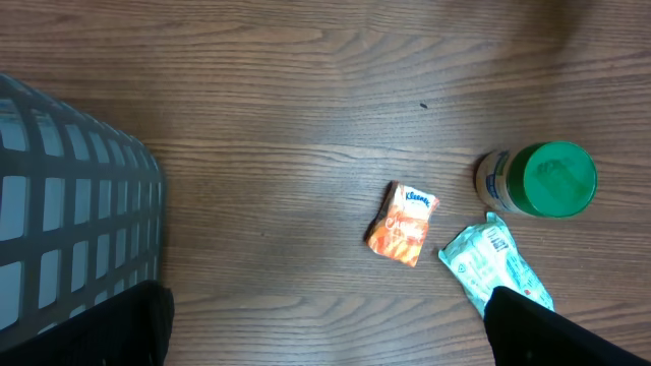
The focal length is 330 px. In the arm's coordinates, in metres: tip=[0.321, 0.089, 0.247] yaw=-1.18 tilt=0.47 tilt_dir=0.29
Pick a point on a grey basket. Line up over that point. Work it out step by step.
Grey basket: at (61, 203)
Where the gripper would land: (313, 218)
Gap right in the picture: about -0.135 m
Gap up in the picture: about 0.023 m
Picture right, in the arm's axes = (cos(yaw), sin(yaw)) = (cos(-1.18), sin(-1.18)) = (0.381, -0.925)
Picture up, in the arm's axes = (-sin(yaw), cos(yaw)) = (0.925, 0.381)
Move = gap right * picture right + gap up * picture up = -0.135 * (0.381, -0.925) + 0.023 * (0.925, 0.381) = (-0.030, 0.134) m
New position = tip + move = (0.321, 0.089) + (-0.030, 0.134) = (0.291, 0.223) m
Distance to move = sqrt((-0.030)^2 + 0.134^2) = 0.137 m
Lined up to begin with (within 0.02 m)? 0.137 >= 0.02, so no
